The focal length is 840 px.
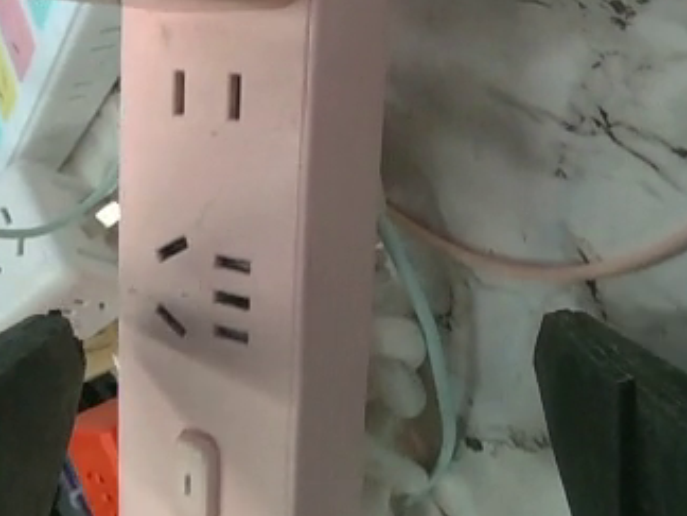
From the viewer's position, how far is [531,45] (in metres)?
0.149

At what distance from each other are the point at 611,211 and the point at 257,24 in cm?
7.0

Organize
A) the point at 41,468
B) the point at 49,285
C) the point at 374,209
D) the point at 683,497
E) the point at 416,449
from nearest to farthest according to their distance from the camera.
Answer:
the point at 683,497, the point at 41,468, the point at 374,209, the point at 416,449, the point at 49,285

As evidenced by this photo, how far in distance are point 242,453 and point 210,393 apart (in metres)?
0.012

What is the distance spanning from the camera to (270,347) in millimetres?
144

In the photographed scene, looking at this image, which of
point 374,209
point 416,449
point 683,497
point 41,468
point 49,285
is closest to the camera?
point 683,497

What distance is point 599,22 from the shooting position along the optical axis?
0.137 m

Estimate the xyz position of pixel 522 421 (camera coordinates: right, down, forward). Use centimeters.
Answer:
(4.0, 3.6, 18.7)

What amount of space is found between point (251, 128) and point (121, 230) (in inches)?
1.49

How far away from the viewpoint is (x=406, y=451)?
20.5 cm

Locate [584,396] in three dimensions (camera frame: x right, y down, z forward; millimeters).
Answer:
(35, 20, 123)

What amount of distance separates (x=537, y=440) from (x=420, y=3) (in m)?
0.097

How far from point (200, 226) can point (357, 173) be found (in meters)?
0.029

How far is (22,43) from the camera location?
0.280 meters

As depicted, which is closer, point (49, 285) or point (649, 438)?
point (649, 438)

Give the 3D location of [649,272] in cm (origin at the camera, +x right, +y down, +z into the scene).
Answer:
(5.4, 0.3, 14.6)

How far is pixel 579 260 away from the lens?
158 millimetres

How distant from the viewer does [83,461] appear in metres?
0.282

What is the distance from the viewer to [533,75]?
0.151 metres

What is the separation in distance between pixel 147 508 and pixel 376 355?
0.181 ft

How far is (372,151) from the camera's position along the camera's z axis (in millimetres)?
148

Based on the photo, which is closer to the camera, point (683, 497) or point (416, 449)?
point (683, 497)

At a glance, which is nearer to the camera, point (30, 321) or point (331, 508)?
point (30, 321)
